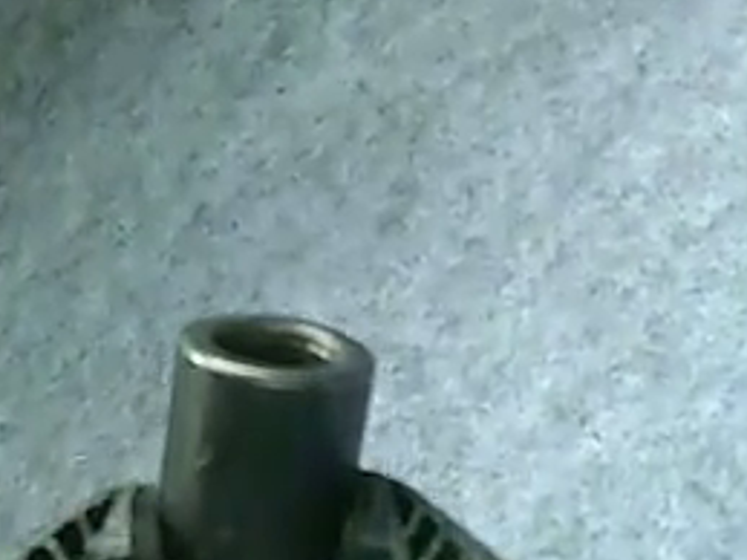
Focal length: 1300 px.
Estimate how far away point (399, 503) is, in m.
0.120
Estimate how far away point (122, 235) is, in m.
0.296
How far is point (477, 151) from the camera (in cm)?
25.2
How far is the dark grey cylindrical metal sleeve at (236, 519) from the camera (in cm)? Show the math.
True size ~ 1.6 cm
Endpoints: (159, 507), (338, 535)
Size in pixels = sqrt((338 - 159)**2 + (535 - 507)**2) = 181 px
Distance from the camera = focal length * true size / size in pixels = 1300 * 1.6 / 181 = 11.5 cm
